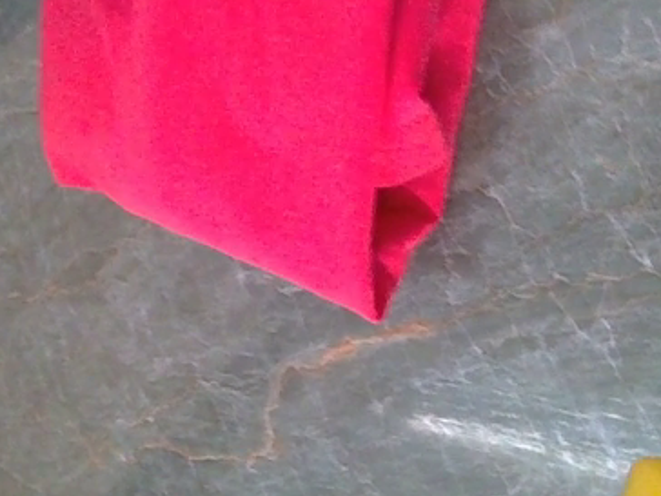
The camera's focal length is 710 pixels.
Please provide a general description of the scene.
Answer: A piece of folded red fabric lies on a dark grey-green, stone-like surface with pale and rust-coloured veins. A small part of a yellow object is visible in the bottom right corner. A bright reflection appears on the lower right of the surface.
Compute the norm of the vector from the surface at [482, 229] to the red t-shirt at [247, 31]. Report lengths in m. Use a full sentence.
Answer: The surface at [482, 229] and the red t-shirt at [247, 31] are 0.099 metres apart.
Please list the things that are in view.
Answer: Folded fabric, a veined stone-like surface, a partly visible corner object.
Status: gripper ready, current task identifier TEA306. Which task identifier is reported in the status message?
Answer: The reported task identifier is TEA306.
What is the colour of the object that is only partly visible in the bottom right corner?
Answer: The object in the bottom right corner is yellow.
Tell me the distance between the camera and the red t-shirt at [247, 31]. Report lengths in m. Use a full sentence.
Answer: Relative to the camera, the red t-shirt at [247, 31] sits at a depth of 0.225 metres.
